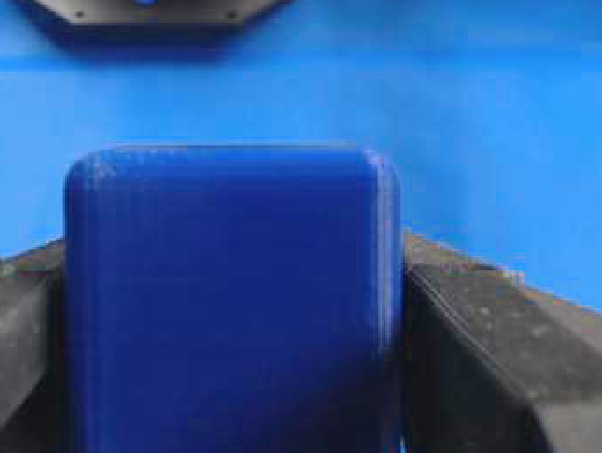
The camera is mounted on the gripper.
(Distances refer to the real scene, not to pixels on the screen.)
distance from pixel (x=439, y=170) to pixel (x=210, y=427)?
42.6 cm
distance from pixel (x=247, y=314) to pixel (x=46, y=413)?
2.9 cm
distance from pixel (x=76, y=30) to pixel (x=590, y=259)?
27.5 cm
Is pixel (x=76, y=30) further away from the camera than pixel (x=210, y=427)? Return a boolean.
true
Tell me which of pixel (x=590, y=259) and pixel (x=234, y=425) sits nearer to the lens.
pixel (x=234, y=425)
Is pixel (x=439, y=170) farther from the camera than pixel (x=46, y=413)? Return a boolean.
true
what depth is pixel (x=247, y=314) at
12.8 cm
